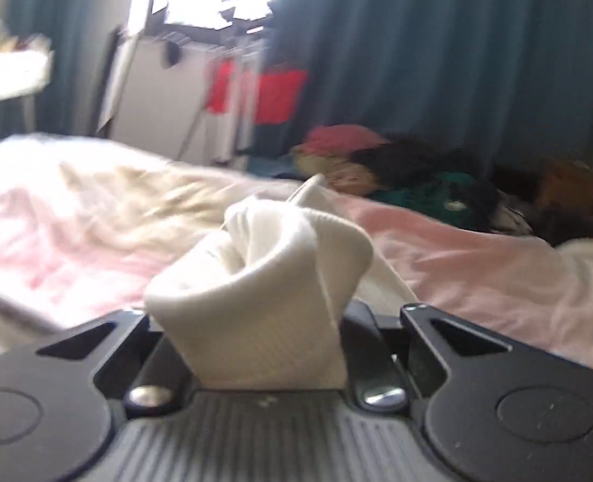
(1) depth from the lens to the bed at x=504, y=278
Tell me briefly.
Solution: About 58.1 cm.
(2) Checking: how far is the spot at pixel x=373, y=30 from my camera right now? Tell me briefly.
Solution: Close to 148.1 cm.
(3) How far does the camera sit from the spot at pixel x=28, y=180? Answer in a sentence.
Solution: It's 47.4 cm away.
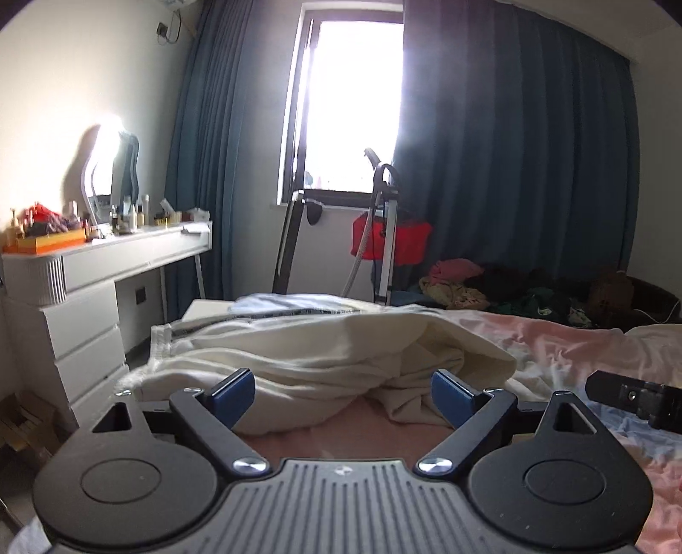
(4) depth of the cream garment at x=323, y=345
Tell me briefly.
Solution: About 44.6 cm.
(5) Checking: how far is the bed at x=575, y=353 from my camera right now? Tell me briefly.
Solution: Close to 60.8 cm.
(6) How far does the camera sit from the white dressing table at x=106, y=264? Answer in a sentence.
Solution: It's 94.4 cm away.
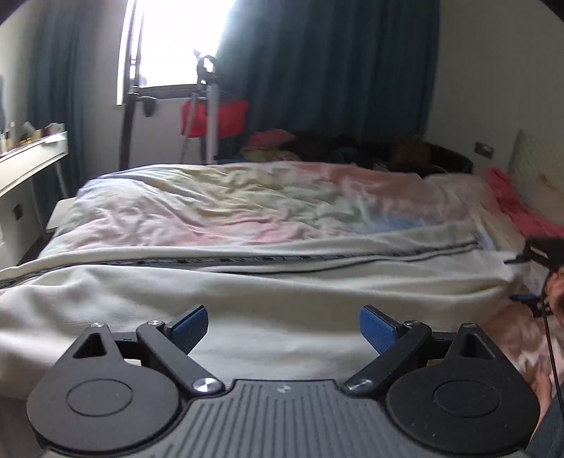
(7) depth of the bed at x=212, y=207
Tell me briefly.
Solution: About 54.8 cm.
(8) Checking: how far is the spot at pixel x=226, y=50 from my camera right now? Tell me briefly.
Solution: Close to 130.0 cm.
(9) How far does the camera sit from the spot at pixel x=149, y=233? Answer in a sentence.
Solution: It's 39.9 cm away.
